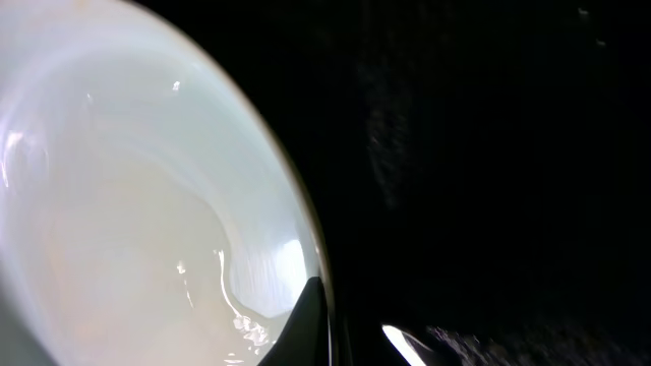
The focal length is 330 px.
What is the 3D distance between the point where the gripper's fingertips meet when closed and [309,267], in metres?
0.011

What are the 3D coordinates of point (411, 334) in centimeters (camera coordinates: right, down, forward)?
(2.5, 4.4, 9.4)

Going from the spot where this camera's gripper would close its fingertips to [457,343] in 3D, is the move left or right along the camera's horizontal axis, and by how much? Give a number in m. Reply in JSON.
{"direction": "right", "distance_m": 0.037}

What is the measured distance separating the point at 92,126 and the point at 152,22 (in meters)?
0.046

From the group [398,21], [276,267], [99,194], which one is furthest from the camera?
[99,194]

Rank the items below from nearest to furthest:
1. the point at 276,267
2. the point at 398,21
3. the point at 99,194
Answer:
the point at 398,21, the point at 276,267, the point at 99,194

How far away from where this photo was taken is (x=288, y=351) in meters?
0.058

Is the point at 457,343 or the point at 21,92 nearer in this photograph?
the point at 457,343

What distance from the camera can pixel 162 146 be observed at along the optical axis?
0.369 ft

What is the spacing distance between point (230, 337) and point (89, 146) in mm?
88

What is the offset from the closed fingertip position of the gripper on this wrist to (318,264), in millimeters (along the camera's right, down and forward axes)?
(-1, -10, 4)

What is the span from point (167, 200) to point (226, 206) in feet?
0.079

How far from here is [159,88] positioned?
0.108 meters

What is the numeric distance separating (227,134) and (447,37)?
67mm

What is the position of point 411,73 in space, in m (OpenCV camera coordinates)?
(0.022, -0.027, 0.081)

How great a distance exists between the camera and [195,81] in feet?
0.339

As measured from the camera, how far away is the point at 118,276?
128mm

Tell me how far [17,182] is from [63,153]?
0.031 meters

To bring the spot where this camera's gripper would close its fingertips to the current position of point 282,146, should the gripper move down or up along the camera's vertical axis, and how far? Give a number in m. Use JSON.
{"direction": "up", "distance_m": 0.045}

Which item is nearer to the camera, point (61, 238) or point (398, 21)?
point (398, 21)

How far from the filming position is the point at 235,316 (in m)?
0.113

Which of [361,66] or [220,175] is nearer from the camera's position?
[361,66]

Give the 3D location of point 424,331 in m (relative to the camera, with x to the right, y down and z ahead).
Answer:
(0.028, 0.042, 0.092)

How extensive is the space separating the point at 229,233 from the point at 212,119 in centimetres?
3.7

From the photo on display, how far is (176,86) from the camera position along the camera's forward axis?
0.348 ft

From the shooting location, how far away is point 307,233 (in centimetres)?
9.8

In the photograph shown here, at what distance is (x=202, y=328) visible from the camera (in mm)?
117
